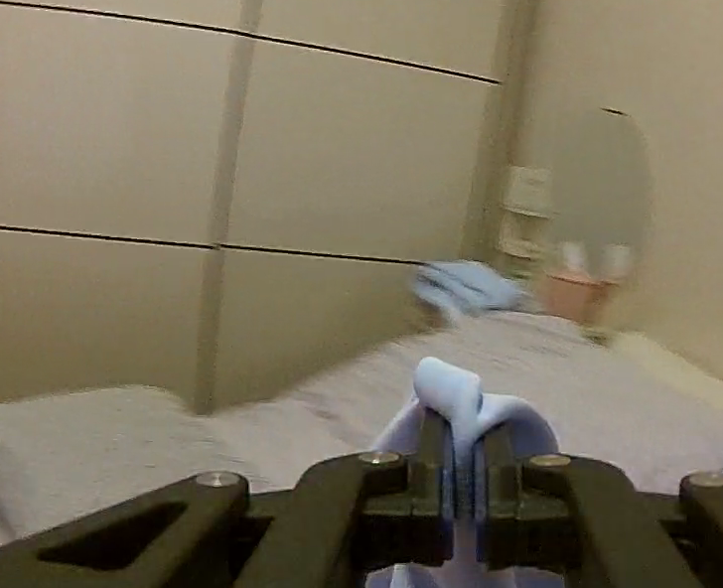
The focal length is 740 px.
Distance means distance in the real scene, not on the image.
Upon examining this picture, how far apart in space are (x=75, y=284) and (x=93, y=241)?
128 millimetres

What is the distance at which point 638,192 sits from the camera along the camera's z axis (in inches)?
70.27

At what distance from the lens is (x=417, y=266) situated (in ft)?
7.427

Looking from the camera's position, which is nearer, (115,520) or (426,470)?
(115,520)

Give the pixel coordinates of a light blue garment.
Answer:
(518, 413)

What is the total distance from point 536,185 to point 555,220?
6.02 inches

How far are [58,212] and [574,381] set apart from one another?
4.562ft

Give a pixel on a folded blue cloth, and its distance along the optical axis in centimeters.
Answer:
(461, 283), 195.4 centimeters

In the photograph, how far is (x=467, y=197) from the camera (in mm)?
2269

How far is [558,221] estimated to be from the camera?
208.8 cm

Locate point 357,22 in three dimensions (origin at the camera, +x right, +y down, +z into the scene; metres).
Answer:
(-0.027, -0.778, 2.061)

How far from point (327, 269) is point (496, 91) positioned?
75.3 centimetres

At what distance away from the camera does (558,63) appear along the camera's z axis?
2117 millimetres

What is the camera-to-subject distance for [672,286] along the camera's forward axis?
164.9cm

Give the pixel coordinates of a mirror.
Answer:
(607, 207)

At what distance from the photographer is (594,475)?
101 millimetres

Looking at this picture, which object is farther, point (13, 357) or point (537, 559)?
point (13, 357)

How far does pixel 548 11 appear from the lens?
2.172 m

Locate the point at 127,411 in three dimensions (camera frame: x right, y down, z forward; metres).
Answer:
(-0.339, 0.169, 1.034)

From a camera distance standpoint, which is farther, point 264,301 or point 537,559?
point 264,301
